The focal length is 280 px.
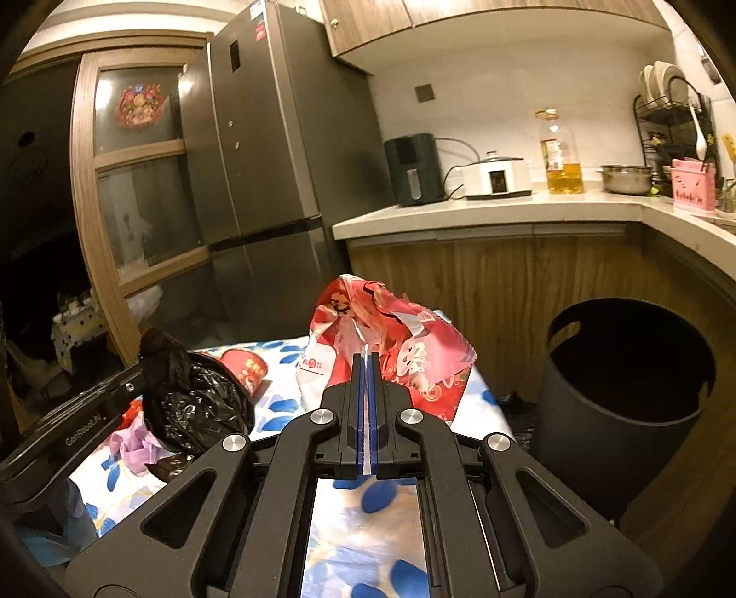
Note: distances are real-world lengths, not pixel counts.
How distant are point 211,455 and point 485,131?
53.35 inches

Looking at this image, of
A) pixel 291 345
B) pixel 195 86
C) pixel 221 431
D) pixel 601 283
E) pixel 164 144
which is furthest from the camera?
pixel 164 144

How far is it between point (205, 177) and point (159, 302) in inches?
24.56

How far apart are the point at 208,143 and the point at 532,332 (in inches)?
55.28

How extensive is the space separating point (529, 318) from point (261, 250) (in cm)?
94.5

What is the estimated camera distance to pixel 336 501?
0.193 meters

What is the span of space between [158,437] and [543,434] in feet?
1.099

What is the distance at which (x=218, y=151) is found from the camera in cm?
90.8

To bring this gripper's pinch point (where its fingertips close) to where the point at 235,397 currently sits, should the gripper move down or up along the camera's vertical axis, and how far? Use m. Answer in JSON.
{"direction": "down", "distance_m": 0.036}

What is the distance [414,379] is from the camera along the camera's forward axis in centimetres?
14.8

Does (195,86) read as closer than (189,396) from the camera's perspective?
No

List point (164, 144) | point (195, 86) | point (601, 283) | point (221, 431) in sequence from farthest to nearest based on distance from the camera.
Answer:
point (164, 144) → point (195, 86) → point (601, 283) → point (221, 431)

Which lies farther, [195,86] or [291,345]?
[195,86]

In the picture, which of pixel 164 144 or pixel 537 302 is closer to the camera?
pixel 537 302

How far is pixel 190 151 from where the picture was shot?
101.6 centimetres

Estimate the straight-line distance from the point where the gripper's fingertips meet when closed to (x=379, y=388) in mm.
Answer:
28

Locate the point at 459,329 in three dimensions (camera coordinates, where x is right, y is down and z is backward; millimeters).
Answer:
(308, 117, -869)

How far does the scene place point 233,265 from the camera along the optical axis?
1123 mm

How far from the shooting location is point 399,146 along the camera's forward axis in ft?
3.354

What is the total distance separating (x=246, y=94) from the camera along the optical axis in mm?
739

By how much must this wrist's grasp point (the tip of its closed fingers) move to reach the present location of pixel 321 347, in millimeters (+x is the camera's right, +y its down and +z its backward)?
(-29, -1, -48)

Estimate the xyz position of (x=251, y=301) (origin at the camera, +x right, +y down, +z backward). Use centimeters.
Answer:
(-49.2, 3.9, -115.3)

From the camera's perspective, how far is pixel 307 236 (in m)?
0.860

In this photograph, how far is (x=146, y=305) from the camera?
101.1 cm

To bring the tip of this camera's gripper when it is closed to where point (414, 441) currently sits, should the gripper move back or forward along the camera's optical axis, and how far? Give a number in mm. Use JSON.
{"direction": "back", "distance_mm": 53}

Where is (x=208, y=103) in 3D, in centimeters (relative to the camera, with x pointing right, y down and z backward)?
(-65.8, -79.9, -84.0)
